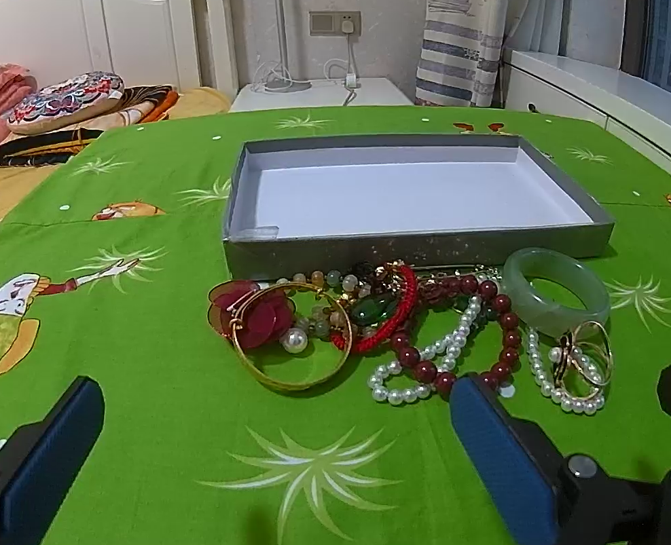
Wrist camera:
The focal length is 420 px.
1. How far away does point (212, 91) sit from the point where this was shot?
1238 mm.
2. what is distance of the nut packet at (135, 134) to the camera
Nut packet not found.
3. By how much does the camera's distance to point (209, 381) exceed its distance to point (456, 505)?
52 mm.
